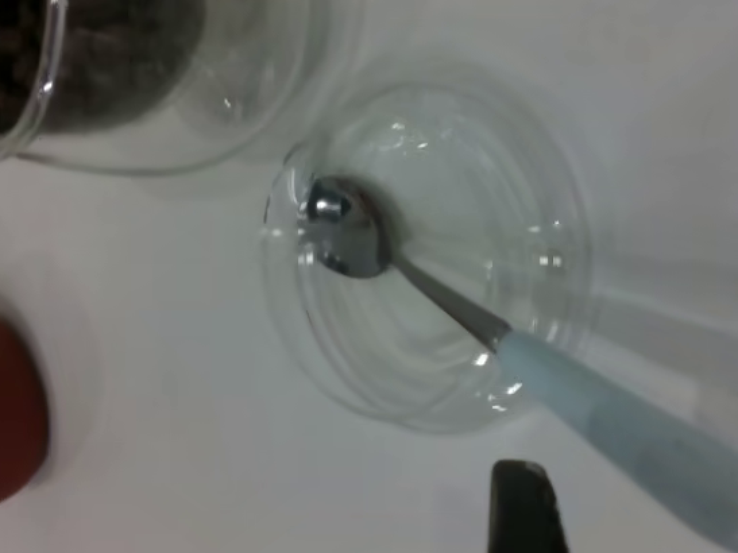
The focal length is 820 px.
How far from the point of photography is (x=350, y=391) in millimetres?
236

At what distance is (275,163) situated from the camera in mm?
245

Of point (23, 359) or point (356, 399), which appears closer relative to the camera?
point (356, 399)

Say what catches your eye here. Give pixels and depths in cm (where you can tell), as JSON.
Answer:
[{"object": "coffee cup", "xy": [130, 61]}, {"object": "lid", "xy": [464, 182], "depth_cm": 19.9}]

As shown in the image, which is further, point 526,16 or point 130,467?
point 130,467

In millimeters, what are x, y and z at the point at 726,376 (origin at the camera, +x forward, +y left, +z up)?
(162, -71, -20)

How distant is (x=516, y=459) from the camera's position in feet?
0.654

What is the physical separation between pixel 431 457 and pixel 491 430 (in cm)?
2.3

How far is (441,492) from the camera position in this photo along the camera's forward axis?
0.217 m

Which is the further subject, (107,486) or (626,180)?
(107,486)

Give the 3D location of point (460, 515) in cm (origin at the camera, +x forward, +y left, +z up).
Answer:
(21.4, -2.4, -6.3)

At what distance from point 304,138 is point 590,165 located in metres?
0.089

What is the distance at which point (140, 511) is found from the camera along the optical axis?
0.326 meters

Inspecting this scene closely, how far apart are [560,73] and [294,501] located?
0.155 metres

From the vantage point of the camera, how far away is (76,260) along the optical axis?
0.333 meters

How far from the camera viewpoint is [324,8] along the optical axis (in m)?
0.223

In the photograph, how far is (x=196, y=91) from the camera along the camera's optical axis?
0.870 feet

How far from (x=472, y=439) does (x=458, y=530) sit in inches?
1.05
